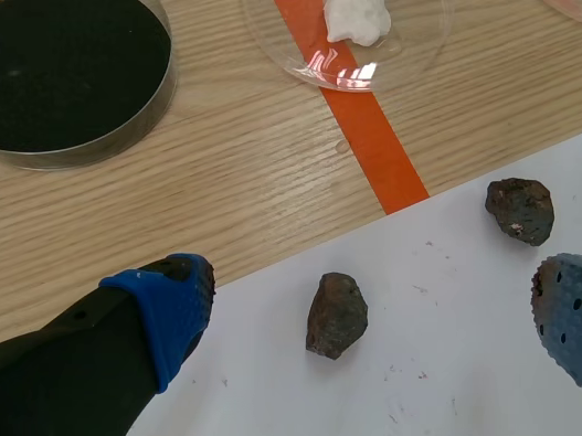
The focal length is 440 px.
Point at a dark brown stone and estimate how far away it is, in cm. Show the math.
Location: (337, 316)
Opposite edges: (325, 356), (351, 277)
Size in the image = sqrt((351 - 325)**2 + (356 - 277)**2) = 83 px
Real size ~ 2.7 cm
Distance = focal length * real size / size in the image = 440 * 2.7 / 83 = 14.3 cm
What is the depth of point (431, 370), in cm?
15.2
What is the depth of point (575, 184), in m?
0.181
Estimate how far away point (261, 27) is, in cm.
17.9
